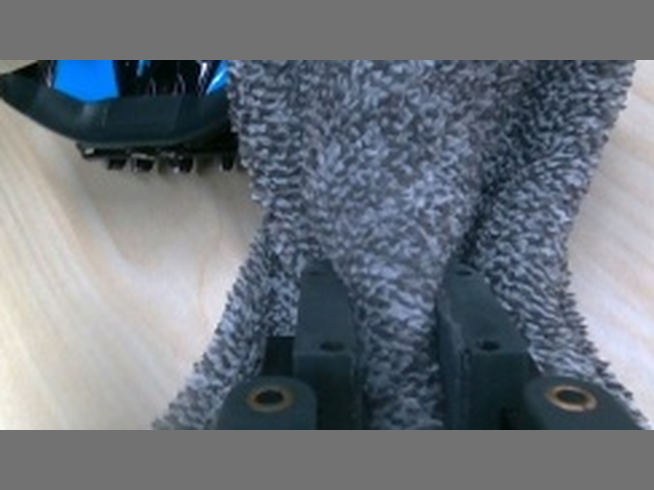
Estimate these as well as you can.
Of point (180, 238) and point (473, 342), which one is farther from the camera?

point (180, 238)

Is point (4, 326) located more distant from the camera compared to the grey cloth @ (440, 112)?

yes

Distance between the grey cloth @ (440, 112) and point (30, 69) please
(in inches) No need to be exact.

4 in

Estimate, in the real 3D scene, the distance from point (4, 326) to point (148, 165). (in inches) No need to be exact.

2 in

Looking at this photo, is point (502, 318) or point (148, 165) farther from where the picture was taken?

point (148, 165)

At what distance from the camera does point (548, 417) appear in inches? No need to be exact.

2 in

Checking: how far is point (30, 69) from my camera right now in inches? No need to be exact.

5 in

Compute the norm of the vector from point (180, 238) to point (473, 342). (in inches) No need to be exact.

4 in

